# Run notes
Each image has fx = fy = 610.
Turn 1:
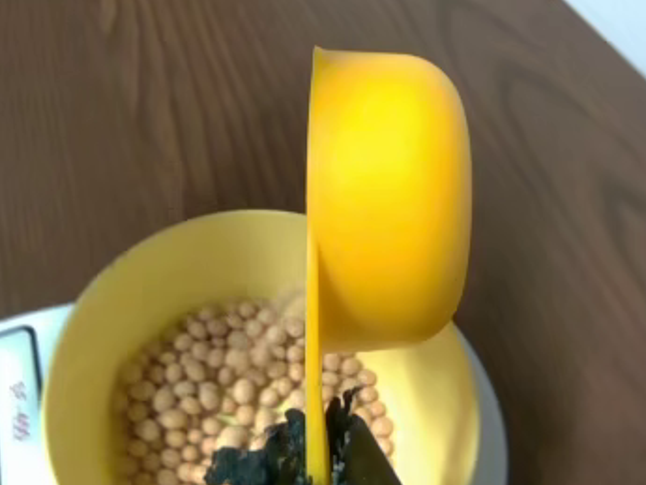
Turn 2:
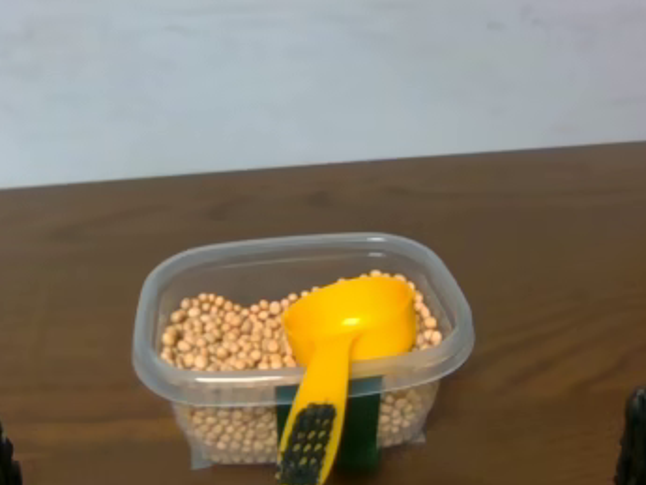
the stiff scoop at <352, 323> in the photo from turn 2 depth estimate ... 27.7cm
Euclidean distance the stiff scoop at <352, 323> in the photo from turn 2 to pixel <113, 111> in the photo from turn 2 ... 39.4cm
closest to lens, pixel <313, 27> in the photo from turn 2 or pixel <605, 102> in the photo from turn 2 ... pixel <313, 27> in the photo from turn 2
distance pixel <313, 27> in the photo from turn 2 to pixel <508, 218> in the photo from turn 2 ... 24.7cm
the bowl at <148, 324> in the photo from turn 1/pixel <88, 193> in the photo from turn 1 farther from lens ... pixel <88, 193> in the photo from turn 1
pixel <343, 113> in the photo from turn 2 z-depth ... 61.1cm
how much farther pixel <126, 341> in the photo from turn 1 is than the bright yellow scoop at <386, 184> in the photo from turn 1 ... 8.9cm
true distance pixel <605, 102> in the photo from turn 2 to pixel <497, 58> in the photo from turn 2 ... 13.9cm
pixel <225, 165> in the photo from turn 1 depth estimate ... 32.6cm
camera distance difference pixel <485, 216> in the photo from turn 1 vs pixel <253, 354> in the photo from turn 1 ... 12.4cm
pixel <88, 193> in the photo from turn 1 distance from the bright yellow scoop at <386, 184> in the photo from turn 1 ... 23.3cm
